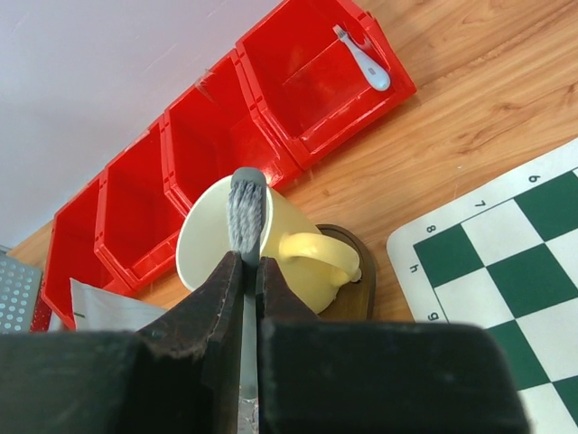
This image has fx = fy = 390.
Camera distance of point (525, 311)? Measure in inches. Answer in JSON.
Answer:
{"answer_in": 9}
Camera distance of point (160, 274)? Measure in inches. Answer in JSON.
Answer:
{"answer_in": 17}
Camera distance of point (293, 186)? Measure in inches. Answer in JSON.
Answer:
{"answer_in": 16}
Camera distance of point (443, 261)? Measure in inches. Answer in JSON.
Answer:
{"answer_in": 11}
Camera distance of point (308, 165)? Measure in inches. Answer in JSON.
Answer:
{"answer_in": 14}
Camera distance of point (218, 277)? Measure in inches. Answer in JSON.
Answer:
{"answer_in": 4}
